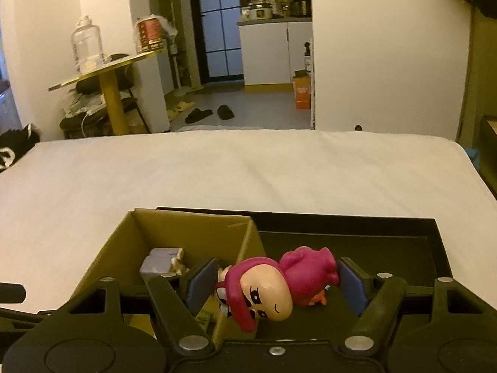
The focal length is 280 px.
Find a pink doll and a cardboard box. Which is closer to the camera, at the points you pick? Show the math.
Pink doll: at (269, 285), depth ~ 12.1 cm
Cardboard box: at (190, 224), depth ~ 29.5 cm
Depths: 12.1 < 29.5
Closer to the camera: pink doll
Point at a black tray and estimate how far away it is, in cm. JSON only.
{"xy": [401, 243], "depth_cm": 35.9}
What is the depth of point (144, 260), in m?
0.296
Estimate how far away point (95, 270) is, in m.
0.231
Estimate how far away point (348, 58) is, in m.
1.382
